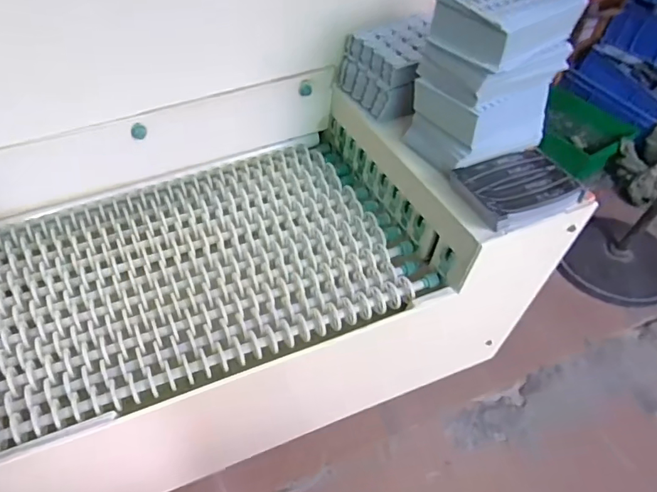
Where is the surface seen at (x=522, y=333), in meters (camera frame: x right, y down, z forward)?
(0.625, 0.297, 1.690)

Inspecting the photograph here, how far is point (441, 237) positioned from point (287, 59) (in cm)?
38.3

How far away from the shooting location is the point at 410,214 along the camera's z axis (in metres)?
0.781

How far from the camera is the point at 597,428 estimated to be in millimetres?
1444

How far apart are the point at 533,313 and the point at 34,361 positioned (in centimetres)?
152.8

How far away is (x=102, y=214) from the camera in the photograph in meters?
0.780

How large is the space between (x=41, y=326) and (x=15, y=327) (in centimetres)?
3.5

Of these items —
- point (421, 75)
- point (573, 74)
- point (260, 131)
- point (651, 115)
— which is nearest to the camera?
point (421, 75)

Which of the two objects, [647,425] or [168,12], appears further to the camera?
[647,425]

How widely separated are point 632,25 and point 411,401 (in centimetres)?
186.7

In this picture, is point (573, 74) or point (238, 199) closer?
point (238, 199)

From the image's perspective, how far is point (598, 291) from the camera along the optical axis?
5.739 ft

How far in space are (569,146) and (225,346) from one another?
6.672 feet

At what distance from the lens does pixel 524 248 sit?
0.821 metres

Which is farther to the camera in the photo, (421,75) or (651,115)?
(651,115)

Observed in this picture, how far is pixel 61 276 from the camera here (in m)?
0.685

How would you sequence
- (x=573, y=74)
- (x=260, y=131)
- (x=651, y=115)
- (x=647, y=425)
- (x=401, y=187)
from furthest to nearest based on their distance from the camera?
(x=573, y=74) > (x=651, y=115) > (x=647, y=425) > (x=260, y=131) > (x=401, y=187)

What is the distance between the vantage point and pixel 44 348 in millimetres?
601

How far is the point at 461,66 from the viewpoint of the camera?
2.147ft

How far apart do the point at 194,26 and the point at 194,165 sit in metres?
0.225

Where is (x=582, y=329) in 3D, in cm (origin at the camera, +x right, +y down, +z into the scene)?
(82.4, 28.4, 172.3)

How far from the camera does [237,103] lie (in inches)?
33.55

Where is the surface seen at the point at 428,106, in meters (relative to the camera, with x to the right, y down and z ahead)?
(0.130, -0.187, 0.711)
